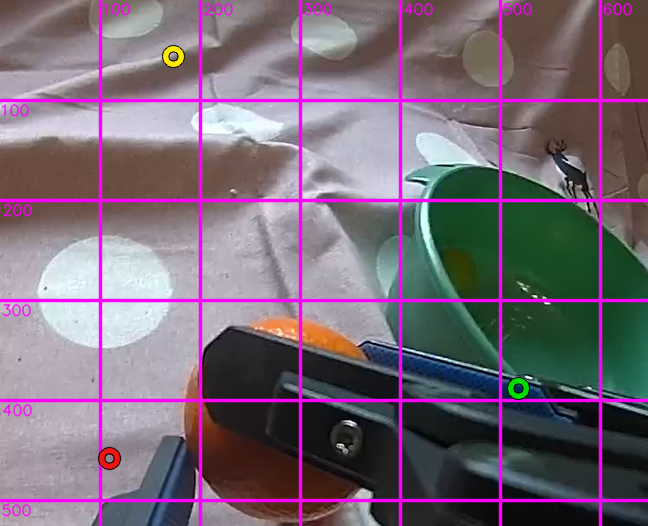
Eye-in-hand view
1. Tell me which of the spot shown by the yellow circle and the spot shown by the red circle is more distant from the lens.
the spot shown by the yellow circle
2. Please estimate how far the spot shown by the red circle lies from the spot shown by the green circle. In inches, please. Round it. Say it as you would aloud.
six inches
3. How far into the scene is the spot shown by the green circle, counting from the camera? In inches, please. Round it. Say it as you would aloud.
four inches
